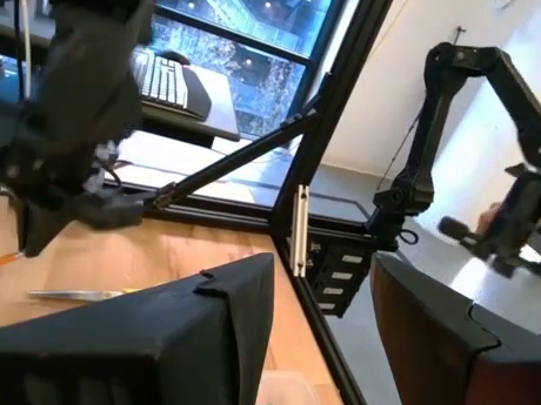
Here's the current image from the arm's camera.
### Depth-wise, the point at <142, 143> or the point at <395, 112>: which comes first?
the point at <142, 143>

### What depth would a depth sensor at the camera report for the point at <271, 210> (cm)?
approx. 70.7 centimeters

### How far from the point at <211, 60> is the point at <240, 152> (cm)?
approx. 301.2 centimeters

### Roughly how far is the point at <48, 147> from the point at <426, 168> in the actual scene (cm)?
approx. 62.6 centimeters

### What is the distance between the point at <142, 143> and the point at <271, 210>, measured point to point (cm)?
approx. 35.8 centimeters

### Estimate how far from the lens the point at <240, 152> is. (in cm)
approx. 61.4 centimeters

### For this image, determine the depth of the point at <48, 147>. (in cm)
approx. 29.0 centimeters

